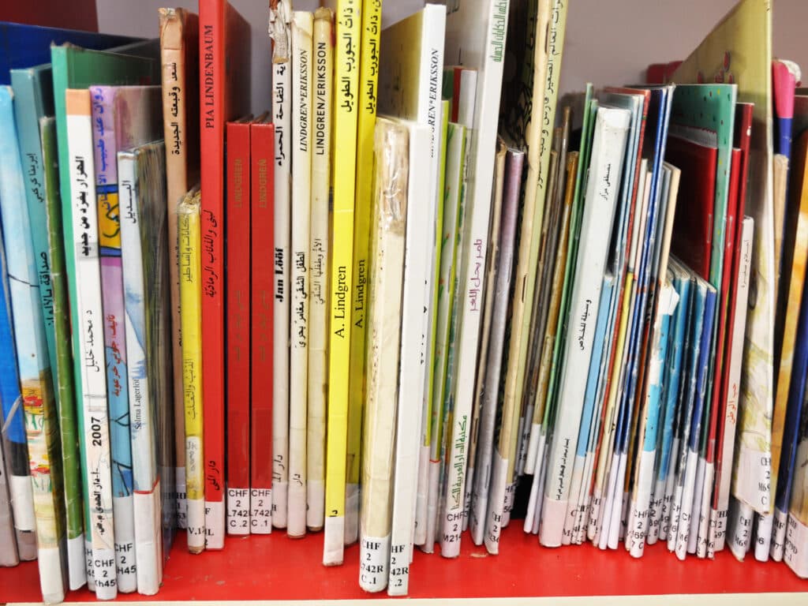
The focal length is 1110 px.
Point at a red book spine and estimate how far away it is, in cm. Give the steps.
Location: (263, 323)
Edges: (259, 533), (263, 123)
Size in pixels = sqrt((263 - 259)^2 + (533 - 123)^2) = 410 px
Actual size ≈ 21.5 cm
Distance from the camera = focal length * actual size / size in pixels = 1110 * 21.5 / 410 = 58.2 cm
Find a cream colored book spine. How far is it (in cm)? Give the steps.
Location: (298, 265)
Edges: (294, 536), (302, 14)
Size in pixels = sqrt((302 - 294)^2 + (536 - 14)^2) = 522 px
Actual size ≈ 27.1 cm
Distance from the camera = focal length * actual size / size in pixels = 1110 * 27.1 / 522 = 57.6 cm
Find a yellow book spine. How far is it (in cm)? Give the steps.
Location: (192, 362)
Edges: (189, 195), (196, 551)
Size in pixels = sqrt((196 - 189)^2 + (551 - 195)^2) = 356 px
Actual size ≈ 18.6 cm
Distance from the camera = focal length * actual size / size in pixels = 1110 * 18.6 / 356 = 58.0 cm
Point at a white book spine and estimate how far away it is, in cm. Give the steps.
Location: (318, 266)
Edges: (314, 529), (327, 11)
Size in pixels = sqrt((327 - 314)^2 + (529 - 11)^2) = 518 px
Actual size ≈ 26.9 cm
Distance from the camera = focal length * actual size / size in pixels = 1110 * 26.9 / 518 = 57.6 cm
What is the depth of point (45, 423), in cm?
55.2
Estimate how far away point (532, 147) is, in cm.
55.9
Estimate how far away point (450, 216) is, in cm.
55.4
